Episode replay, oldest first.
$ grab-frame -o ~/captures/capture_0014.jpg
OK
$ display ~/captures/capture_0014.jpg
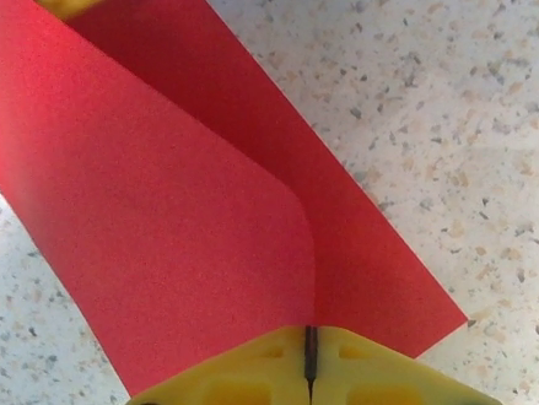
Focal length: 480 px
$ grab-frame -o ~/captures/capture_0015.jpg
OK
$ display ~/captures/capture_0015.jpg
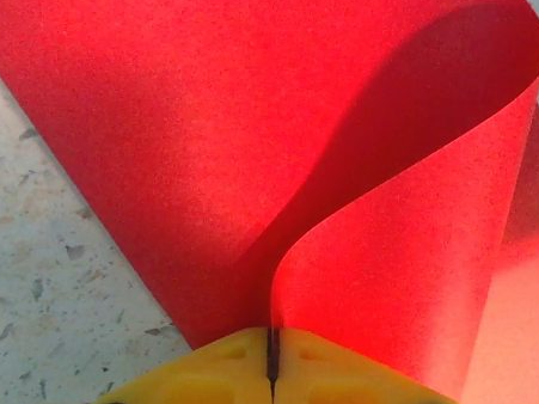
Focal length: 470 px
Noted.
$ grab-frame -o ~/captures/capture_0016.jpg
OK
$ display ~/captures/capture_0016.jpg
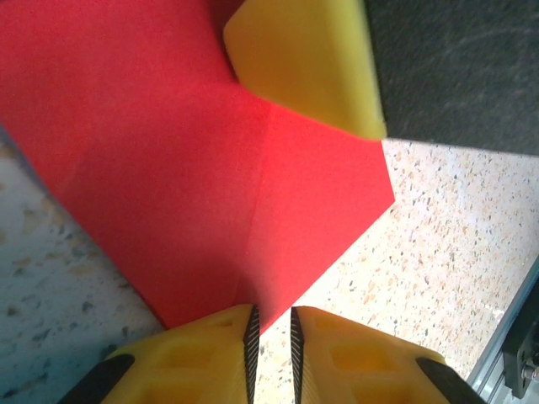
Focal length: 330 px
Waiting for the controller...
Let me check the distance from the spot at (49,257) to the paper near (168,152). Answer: 0.031 meters
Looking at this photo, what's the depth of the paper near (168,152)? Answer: 0.073 meters
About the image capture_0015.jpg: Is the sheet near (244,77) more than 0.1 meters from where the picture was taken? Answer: no
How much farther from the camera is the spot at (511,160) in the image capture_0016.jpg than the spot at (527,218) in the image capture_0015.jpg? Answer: 0.092 meters
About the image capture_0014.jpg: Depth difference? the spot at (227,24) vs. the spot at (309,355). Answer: 0.056 meters
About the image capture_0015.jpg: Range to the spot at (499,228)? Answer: 0.102 meters
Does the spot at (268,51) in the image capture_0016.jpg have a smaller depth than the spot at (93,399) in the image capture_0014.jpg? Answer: yes
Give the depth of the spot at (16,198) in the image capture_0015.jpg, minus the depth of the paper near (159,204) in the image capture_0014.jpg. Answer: -0.063 meters
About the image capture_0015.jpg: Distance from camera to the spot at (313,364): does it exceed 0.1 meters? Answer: no
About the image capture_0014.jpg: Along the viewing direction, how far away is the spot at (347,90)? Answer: 0.119 meters
